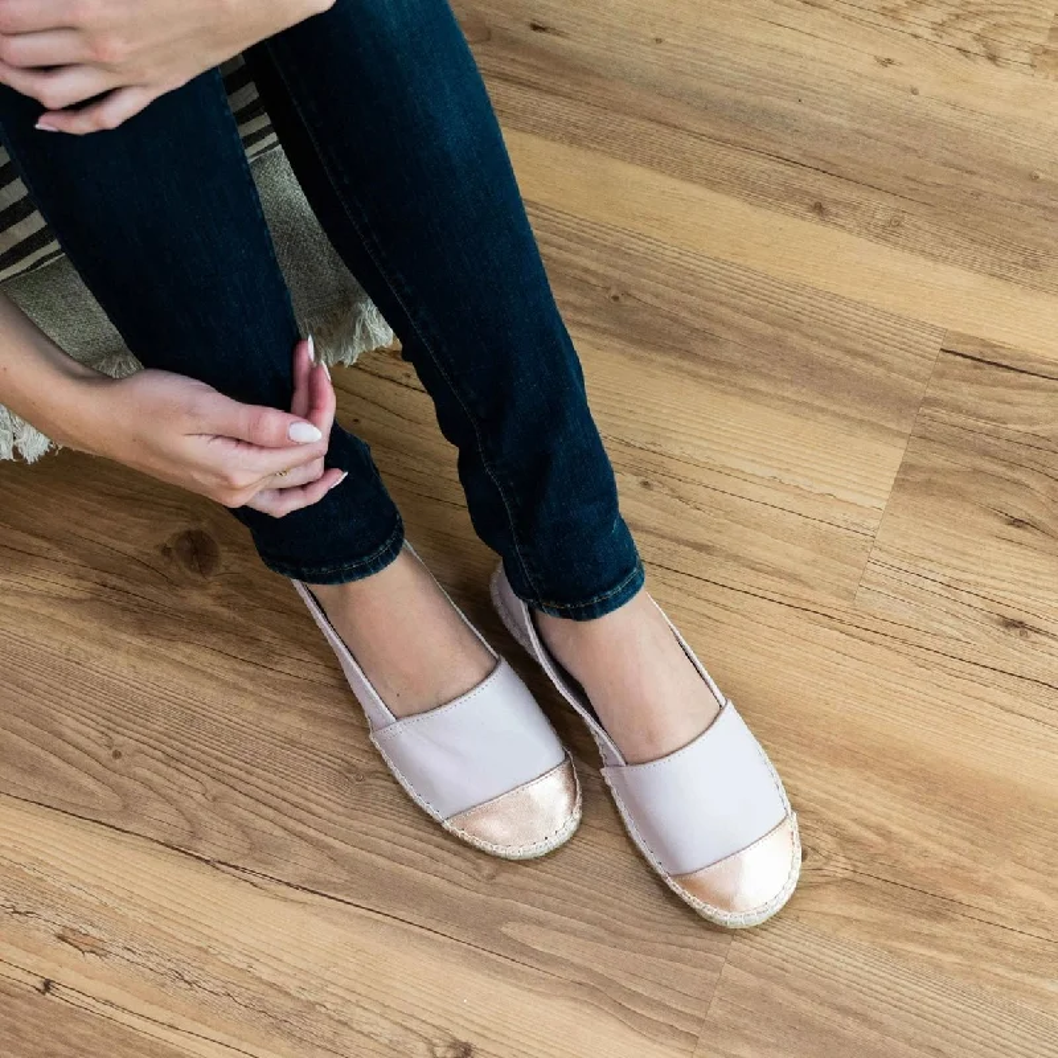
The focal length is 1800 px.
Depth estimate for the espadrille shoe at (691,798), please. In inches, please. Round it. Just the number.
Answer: 37
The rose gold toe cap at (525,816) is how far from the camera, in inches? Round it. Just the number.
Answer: 38
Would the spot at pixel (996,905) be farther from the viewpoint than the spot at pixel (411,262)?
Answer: Yes.
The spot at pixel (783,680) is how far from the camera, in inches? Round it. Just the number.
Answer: 40
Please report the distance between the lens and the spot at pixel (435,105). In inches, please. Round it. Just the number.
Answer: 31
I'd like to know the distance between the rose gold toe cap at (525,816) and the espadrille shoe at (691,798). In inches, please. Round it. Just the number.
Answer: 4
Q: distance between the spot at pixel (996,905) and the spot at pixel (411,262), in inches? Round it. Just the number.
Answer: 18
